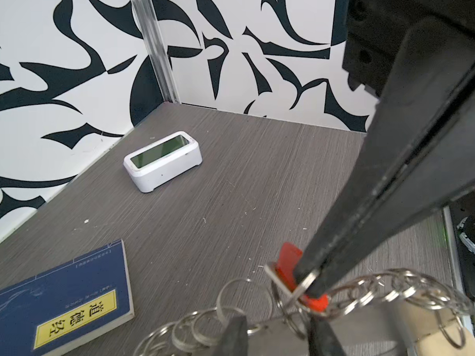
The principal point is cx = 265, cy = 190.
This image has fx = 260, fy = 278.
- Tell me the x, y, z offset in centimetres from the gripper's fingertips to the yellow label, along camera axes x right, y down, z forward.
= -24.1, 10.7, 24.8
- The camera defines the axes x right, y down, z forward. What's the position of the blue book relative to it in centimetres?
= -29.7, 16.1, 34.2
